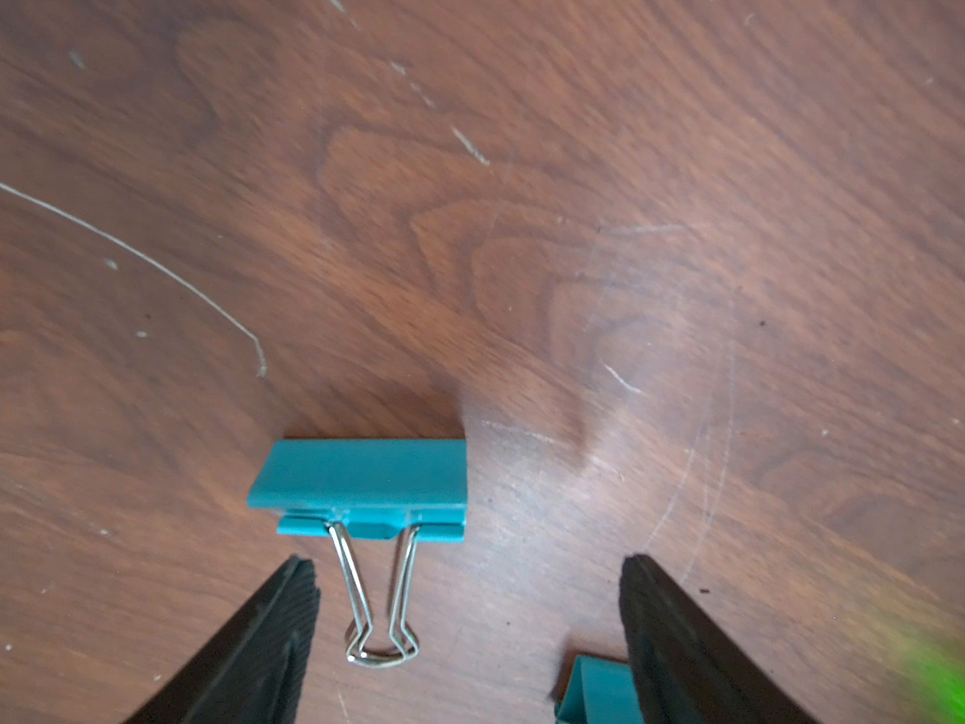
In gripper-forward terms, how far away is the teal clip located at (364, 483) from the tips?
1.3cm
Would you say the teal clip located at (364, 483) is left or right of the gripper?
left
